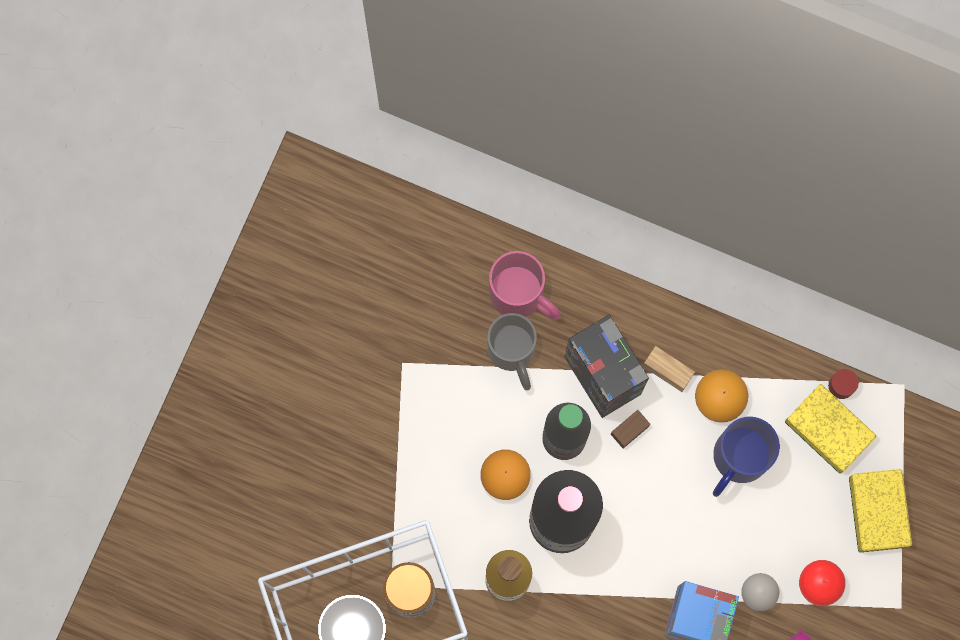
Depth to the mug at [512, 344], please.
3.30 metres.

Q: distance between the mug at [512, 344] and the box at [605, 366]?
0.20 metres.

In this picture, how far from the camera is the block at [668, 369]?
3.27 metres.

